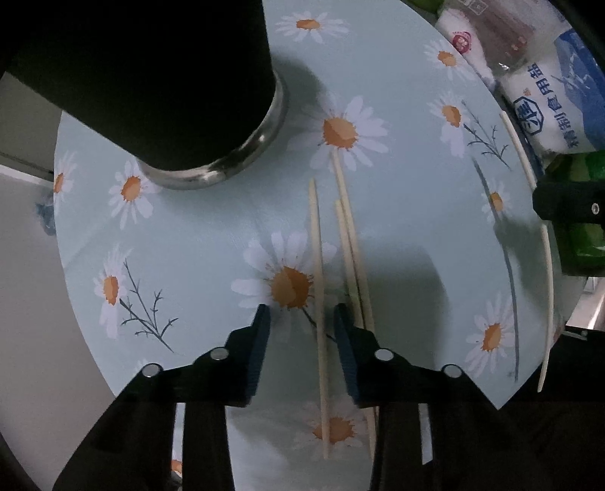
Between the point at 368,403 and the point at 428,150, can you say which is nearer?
the point at 368,403

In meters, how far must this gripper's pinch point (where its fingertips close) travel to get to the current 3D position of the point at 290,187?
0.073

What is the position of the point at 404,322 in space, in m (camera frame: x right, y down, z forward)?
(0.061, 0.042, 0.128)

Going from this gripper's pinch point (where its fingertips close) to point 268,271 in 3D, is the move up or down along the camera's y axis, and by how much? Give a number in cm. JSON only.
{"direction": "up", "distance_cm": 2.4}

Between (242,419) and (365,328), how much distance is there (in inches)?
4.11

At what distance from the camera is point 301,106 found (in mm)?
132

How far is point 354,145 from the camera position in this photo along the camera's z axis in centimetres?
13.1

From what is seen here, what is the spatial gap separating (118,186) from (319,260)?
0.159 meters

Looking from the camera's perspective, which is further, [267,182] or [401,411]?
[267,182]

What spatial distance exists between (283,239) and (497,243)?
154 millimetres

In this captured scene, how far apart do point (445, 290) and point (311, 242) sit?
0.299 feet

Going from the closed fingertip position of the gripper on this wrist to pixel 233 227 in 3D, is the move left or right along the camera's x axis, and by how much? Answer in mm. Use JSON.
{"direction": "left", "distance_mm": 40}

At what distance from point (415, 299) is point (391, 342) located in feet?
0.097

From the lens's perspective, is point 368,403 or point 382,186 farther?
point 382,186

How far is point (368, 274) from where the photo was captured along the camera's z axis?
5.08 inches

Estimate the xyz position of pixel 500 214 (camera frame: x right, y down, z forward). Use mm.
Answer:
(149, -29, 130)

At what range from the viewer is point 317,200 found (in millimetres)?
130

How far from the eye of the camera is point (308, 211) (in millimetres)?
130

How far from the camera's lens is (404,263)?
0.129 meters

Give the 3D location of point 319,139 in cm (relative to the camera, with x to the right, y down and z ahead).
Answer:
(0.9, -6.9, 13.1)

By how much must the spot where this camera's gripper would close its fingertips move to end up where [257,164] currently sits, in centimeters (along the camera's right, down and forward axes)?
(-2.8, -8.7, 0.0)

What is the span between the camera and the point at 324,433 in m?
0.126

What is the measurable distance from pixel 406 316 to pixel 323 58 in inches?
7.62

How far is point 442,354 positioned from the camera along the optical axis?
0.418 ft

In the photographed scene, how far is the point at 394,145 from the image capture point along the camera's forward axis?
0.131 m
